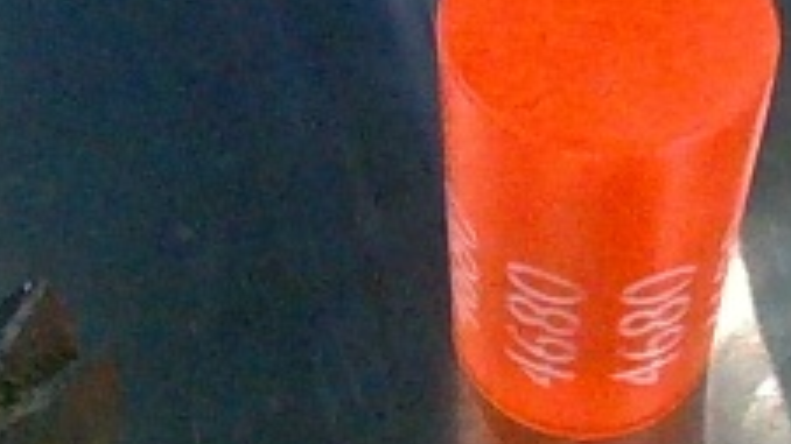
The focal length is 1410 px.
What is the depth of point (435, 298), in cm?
26.4
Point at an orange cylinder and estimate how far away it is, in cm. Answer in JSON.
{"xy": [607, 29], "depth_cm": 20.0}
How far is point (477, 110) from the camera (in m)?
0.192
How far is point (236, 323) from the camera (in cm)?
26.0
